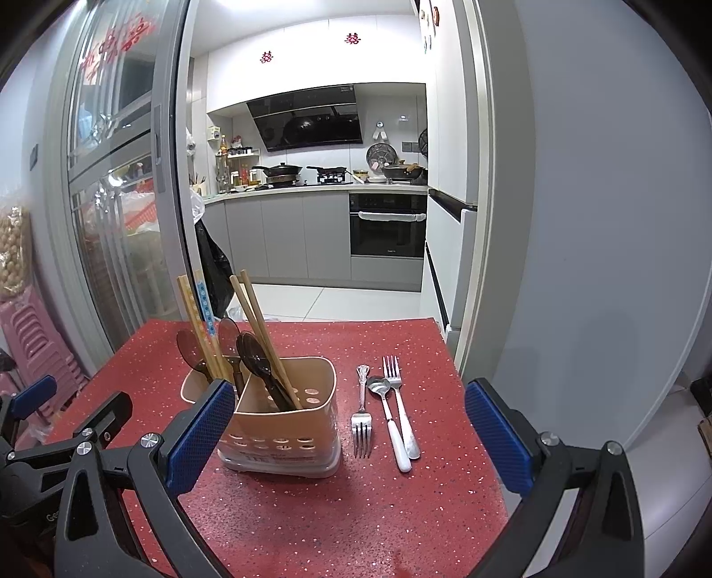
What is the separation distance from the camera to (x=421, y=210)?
1.773m

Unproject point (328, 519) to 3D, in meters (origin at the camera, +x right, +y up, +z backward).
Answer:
(-0.023, -0.235, -0.229)

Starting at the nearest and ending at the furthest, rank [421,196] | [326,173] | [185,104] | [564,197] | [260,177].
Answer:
[564,197]
[185,104]
[421,196]
[326,173]
[260,177]

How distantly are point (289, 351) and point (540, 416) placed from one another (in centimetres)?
57.9

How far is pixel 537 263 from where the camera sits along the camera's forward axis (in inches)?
13.96

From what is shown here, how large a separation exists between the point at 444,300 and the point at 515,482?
0.687 m

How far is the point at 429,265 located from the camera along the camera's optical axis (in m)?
1.144

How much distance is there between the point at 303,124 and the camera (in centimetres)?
201.2

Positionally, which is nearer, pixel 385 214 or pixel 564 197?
pixel 564 197

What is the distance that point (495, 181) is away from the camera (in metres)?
0.321

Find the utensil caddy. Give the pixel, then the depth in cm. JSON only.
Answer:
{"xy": [285, 427], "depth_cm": 22.9}

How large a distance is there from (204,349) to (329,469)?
0.645ft

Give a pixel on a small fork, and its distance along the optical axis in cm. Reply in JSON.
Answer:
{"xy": [362, 418], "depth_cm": 34.6}

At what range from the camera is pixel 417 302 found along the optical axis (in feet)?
6.314

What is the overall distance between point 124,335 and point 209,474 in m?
1.004

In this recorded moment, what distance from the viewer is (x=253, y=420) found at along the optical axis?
0.730 ft

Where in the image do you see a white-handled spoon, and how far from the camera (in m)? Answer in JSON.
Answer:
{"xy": [390, 423], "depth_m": 0.346}

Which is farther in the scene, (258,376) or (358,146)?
(358,146)

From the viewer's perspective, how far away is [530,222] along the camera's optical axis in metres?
0.333

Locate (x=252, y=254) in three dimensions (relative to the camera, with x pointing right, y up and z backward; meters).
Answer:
(-0.806, 0.410, -2.166)
